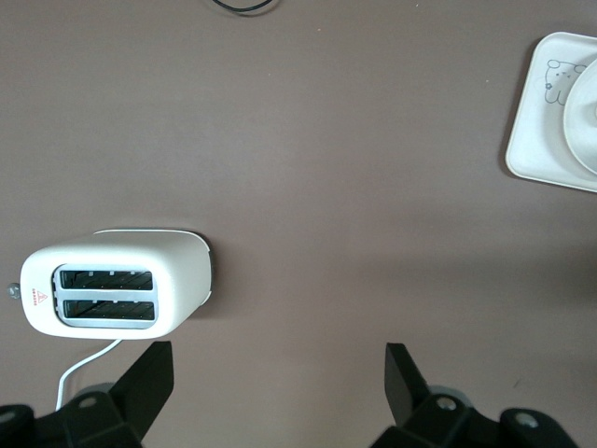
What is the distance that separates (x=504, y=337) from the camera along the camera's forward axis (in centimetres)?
60.9

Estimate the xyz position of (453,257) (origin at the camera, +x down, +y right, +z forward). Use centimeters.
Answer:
(4.8, 25.3, 59.8)

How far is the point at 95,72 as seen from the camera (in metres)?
0.59

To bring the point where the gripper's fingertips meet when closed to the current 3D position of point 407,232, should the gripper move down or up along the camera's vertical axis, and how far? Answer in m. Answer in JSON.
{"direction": "up", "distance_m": 0.054}

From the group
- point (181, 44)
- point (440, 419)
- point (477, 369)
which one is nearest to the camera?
point (440, 419)

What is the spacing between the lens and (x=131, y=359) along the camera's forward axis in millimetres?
653

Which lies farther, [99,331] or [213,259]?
[213,259]

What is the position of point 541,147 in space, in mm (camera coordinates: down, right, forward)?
(-126, 378, 565)

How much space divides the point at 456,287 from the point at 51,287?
60.9 cm

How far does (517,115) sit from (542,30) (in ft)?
0.42

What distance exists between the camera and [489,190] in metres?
0.58

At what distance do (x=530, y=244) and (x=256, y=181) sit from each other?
1.512 feet

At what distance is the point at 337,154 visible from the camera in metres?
0.59

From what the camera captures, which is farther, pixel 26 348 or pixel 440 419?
pixel 26 348

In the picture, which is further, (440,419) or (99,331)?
(99,331)

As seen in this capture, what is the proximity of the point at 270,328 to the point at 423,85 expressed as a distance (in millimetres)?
474

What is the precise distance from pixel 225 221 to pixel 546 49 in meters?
0.57

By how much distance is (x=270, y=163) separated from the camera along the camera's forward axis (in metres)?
0.60

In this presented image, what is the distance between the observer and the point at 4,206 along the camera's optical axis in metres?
0.63

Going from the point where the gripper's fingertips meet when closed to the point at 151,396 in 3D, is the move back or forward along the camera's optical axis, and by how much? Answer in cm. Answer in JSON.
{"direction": "back", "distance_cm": 3.4}

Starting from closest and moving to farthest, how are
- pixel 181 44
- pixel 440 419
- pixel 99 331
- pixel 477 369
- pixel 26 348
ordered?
pixel 440 419 → pixel 99 331 → pixel 181 44 → pixel 477 369 → pixel 26 348

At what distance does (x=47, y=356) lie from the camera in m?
0.66

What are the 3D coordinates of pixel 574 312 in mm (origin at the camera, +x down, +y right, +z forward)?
(140, 455, 597)

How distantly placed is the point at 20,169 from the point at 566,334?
3.196 feet

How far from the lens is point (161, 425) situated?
66.6 centimetres

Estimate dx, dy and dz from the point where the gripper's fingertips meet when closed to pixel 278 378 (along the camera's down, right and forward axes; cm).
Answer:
(20.6, -3.1, 47.8)

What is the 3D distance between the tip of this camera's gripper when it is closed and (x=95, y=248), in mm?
420
